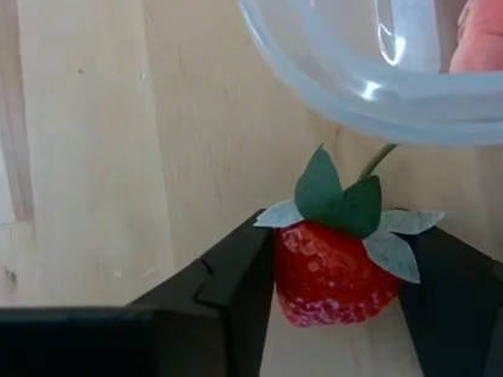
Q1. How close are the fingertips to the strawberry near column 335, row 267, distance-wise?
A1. 2.6 cm

